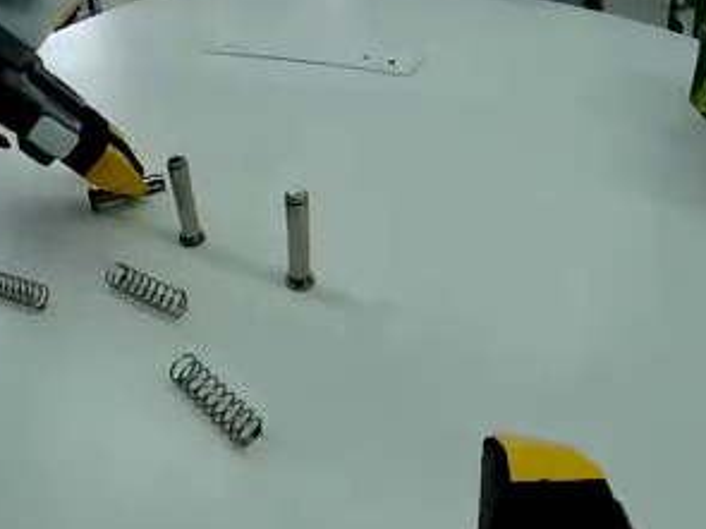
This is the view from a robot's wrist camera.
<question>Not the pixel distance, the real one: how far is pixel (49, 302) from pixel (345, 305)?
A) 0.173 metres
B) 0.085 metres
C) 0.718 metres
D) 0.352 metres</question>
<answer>A</answer>
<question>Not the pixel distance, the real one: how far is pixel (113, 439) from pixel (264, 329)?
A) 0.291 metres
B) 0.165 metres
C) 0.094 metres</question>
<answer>C</answer>
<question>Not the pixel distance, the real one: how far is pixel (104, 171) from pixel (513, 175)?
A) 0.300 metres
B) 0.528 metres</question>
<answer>A</answer>
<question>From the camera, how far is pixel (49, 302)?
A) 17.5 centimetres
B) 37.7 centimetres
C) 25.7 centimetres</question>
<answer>C</answer>
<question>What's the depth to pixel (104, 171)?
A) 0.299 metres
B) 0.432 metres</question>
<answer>A</answer>
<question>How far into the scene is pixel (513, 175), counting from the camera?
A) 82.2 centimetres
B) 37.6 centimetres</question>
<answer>B</answer>
